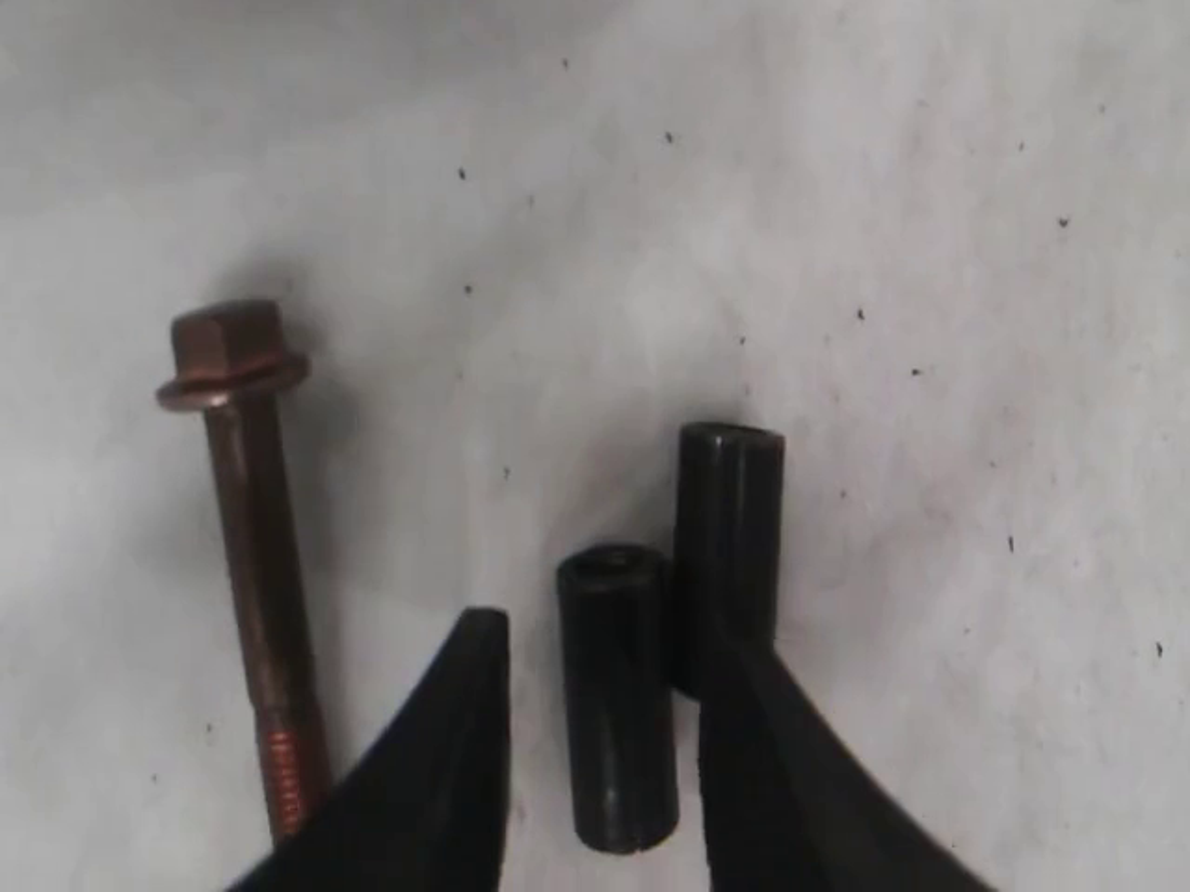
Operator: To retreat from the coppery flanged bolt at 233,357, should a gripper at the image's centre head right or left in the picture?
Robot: right
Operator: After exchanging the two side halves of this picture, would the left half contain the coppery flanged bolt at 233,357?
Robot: no
